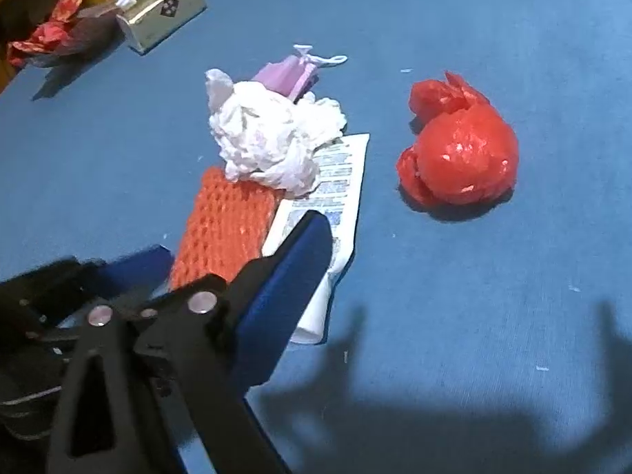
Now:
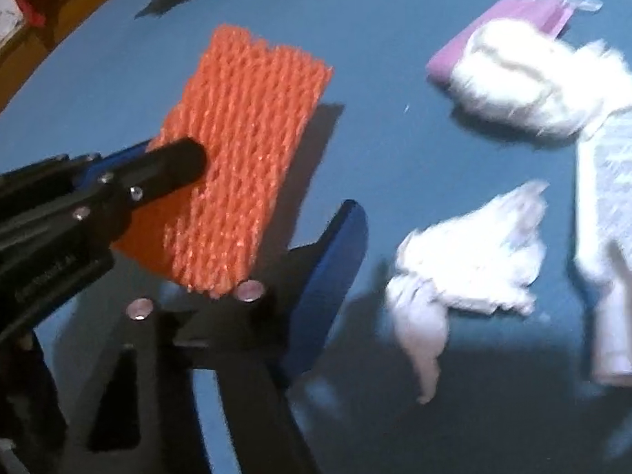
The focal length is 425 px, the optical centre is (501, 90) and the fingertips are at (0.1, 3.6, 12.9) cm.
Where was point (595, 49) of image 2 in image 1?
[310, 97]
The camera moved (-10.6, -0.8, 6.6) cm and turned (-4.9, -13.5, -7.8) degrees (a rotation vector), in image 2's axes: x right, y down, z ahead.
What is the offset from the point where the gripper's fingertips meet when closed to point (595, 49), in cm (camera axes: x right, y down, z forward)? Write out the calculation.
Match in image 1: (310, 97)
Lens distortion: too large to triangulate
Depth ≈ 20.4 cm
Right of the camera = (x − centre x) × depth / focal length = (595 − 501) × 20.4 / 425 = 4.5 cm
Down from the camera = (y − centre y) × depth / focal length = (49 − 90) × 20.4 / 425 = -2.0 cm
Offset = (right, down, depth) − fingertips = (4.5, -2.0, 20.4) − (0.1, 3.6, 12.9) = (4.4, -5.6, 7.5) cm
If I closed now, would that point be between the fingertips? no
